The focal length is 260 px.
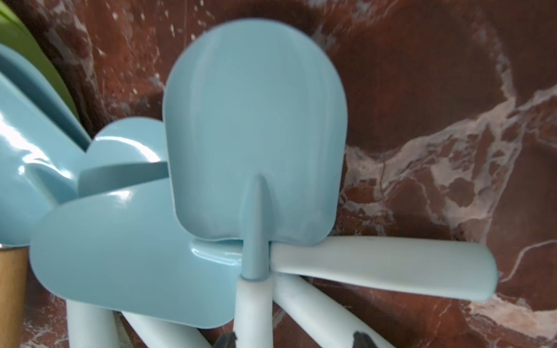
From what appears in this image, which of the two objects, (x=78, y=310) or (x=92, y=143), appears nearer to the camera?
(x=92, y=143)

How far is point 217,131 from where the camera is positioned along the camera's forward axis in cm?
10.9

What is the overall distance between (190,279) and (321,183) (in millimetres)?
83

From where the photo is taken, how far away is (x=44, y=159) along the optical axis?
0.135 metres

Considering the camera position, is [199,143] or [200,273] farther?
[200,273]

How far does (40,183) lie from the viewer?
14.0 centimetres

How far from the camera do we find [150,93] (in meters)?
0.136

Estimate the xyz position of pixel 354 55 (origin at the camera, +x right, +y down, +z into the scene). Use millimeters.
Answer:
(34, -48, 117)

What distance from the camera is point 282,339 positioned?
0.161m

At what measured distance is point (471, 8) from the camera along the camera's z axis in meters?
0.105

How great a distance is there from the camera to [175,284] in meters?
0.135

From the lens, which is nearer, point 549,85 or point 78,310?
point 549,85

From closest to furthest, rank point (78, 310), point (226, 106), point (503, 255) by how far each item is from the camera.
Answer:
point (226, 106)
point (503, 255)
point (78, 310)

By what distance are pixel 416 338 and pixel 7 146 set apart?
236 millimetres

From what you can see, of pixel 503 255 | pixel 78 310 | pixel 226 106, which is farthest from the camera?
pixel 78 310

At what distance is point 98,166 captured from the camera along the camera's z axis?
5.18 inches

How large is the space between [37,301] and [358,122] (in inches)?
9.42

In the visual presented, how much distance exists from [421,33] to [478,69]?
0.093 feet

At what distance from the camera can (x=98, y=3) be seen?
0.130 meters

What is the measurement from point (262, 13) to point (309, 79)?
0.134 ft

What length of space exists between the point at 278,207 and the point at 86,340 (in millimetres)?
139

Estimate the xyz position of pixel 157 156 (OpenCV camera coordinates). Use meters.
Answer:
(-0.056, -0.007, 0.127)

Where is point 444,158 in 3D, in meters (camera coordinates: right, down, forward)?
(0.079, -0.007, 0.120)
